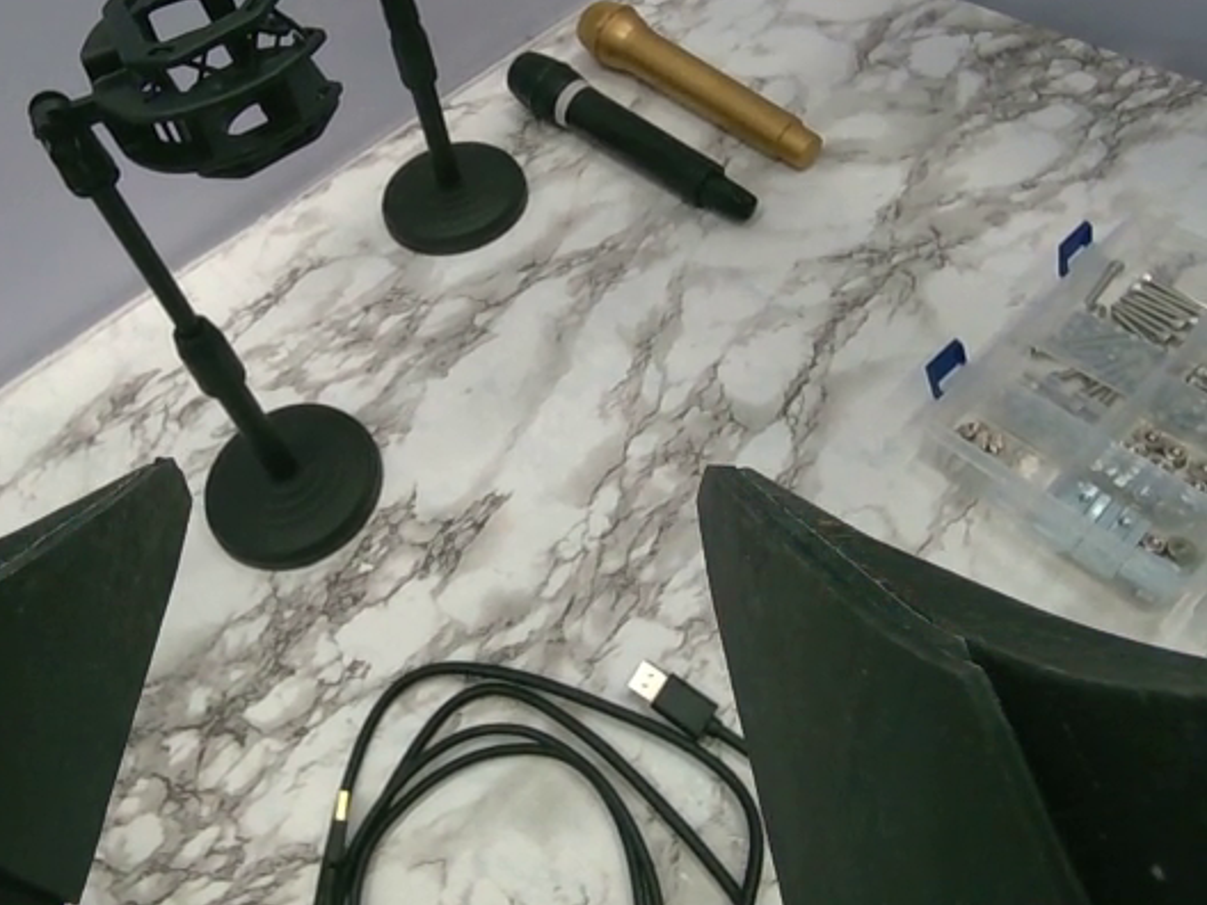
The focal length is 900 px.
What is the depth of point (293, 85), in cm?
33.1
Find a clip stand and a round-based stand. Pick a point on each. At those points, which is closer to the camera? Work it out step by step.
Clip stand: at (458, 195), depth ~ 65.8 cm
Round-based stand: at (268, 522), depth ~ 52.0 cm
Compare the depths: 52.0 < 65.8
Answer: round-based stand
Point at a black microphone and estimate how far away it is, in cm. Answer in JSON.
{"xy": [542, 83], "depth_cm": 69.6}
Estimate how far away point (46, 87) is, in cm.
56.6
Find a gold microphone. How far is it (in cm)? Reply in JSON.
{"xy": [613, 30], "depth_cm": 70.7}
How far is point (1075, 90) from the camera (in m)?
0.630
